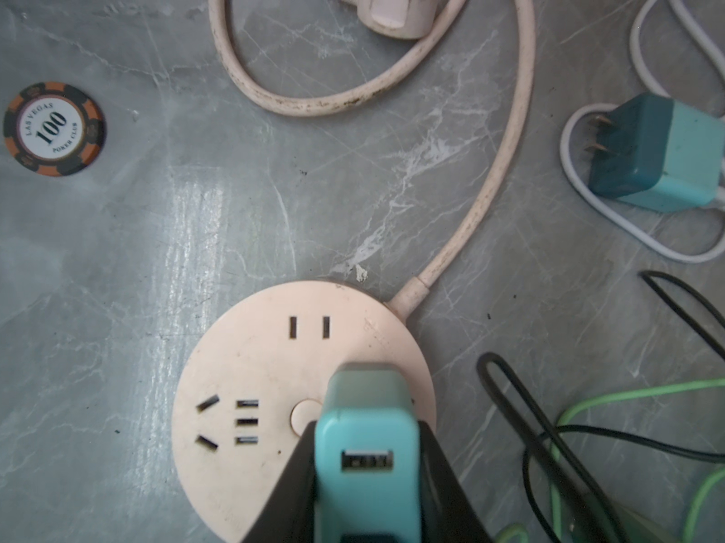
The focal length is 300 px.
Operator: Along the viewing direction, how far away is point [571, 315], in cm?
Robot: Roughly 15.6 centimetres from the viewpoint.
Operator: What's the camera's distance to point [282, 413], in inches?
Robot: The camera is 4.6 inches from point [282, 413].
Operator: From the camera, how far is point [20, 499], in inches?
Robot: I'd estimate 5.4 inches.
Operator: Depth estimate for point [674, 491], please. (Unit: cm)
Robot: I'd say 15.9 centimetres.
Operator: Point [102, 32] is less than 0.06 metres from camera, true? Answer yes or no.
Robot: No.
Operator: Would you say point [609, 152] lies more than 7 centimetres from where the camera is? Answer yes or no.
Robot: Yes.
